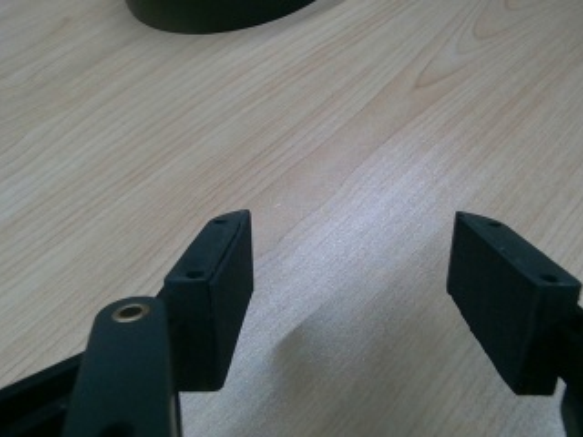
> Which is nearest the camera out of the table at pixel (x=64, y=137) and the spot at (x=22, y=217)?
The spot at (x=22, y=217)
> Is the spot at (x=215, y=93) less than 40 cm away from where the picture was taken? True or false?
True
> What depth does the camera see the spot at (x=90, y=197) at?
About 16.7 cm
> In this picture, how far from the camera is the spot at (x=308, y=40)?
About 20.7 cm
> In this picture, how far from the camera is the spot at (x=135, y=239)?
About 15.1 cm
